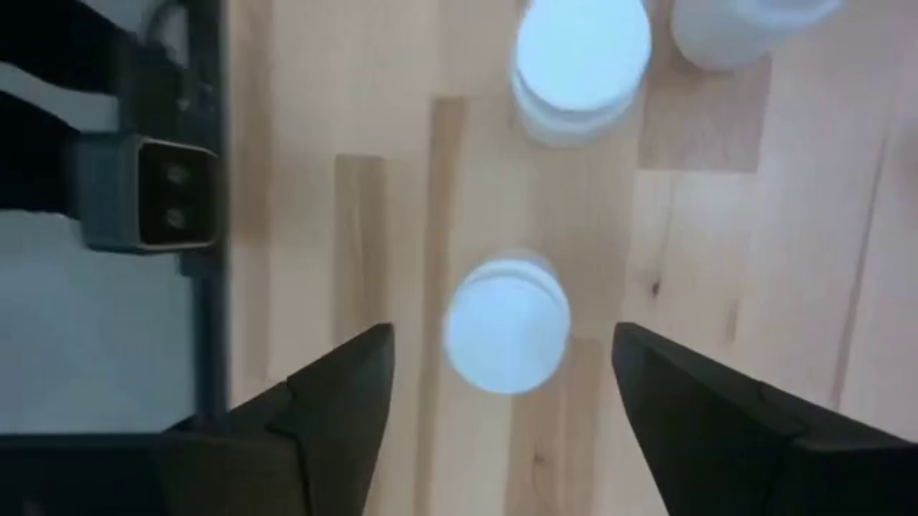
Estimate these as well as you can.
After a horizontal mirror of the image, is the bottle at (727, 30) found to the left or right of the white cap at (508, 316)?
A: right
B: left
B: left

To make more packing room between the gripper and the bottle at (727, 30), which direction should the bottle at (727, 30) be pushed, as seen from the camera, left or right?
A: right
B: left
A: right

